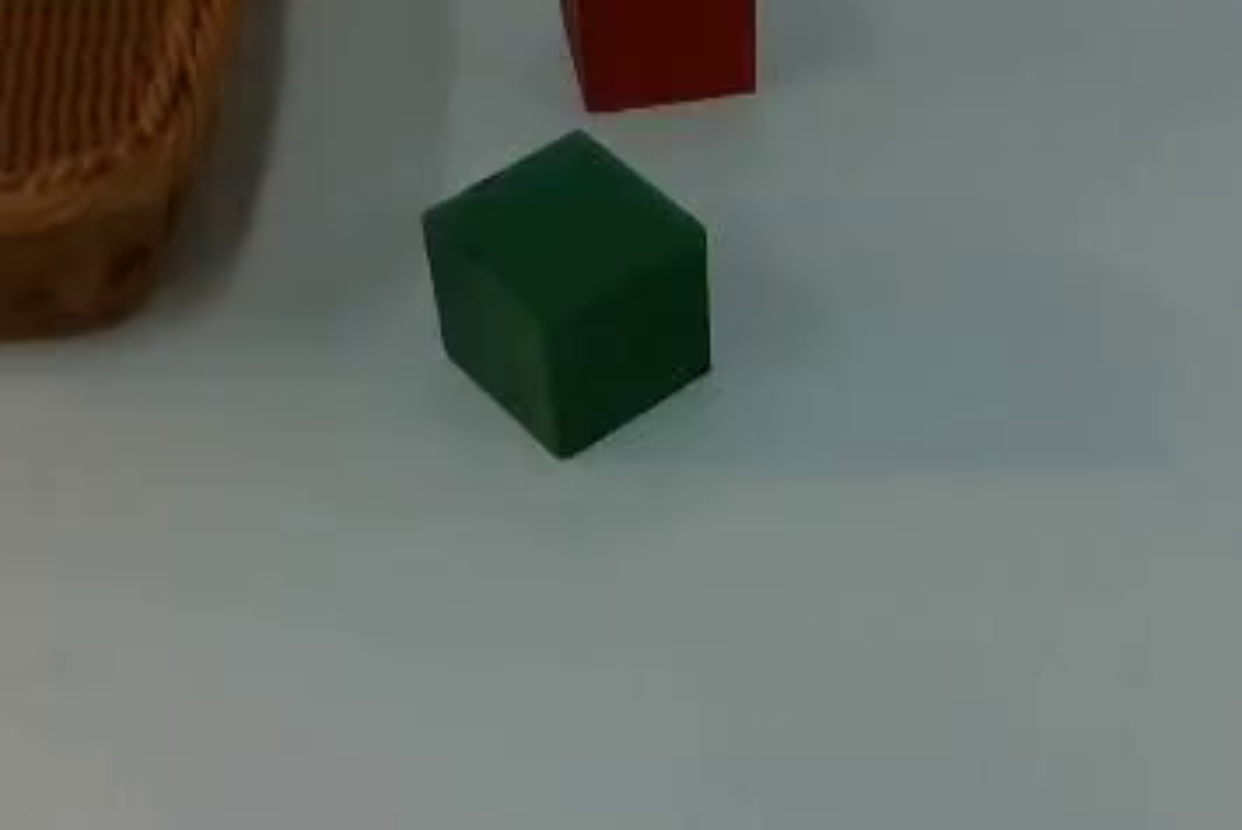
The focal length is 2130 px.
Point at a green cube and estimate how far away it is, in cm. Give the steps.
Pixel: (568, 264)
Opposite edges: (504, 173), (646, 406)
Size in pixels = √((646 − 504)² + (406 − 173)²) = 273 px
Real size ≈ 6.6 cm
Distance = focal length × real size / size in pixels = 2130 × 6.6 / 273 = 51.5 cm
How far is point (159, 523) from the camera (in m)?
0.51
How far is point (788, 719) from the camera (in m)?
0.47
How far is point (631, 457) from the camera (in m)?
0.52
